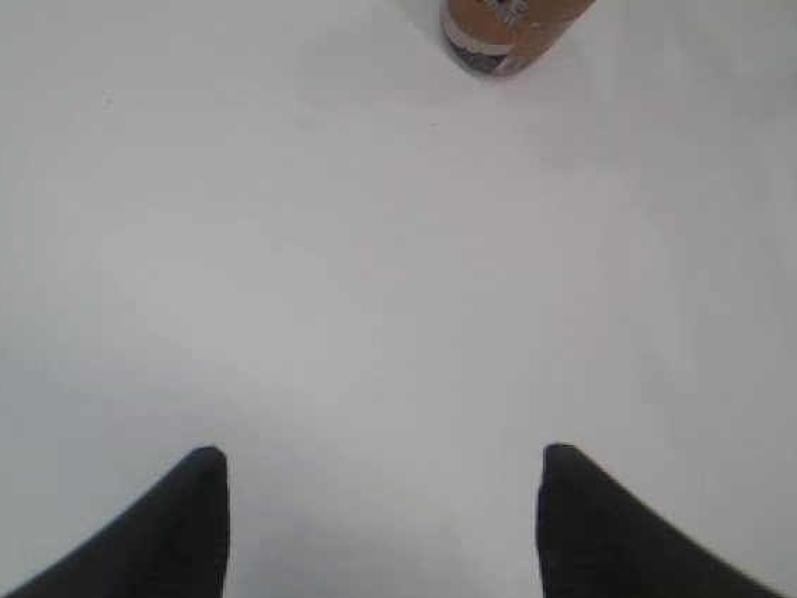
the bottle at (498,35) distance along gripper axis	22.8 cm
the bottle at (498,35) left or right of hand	Right
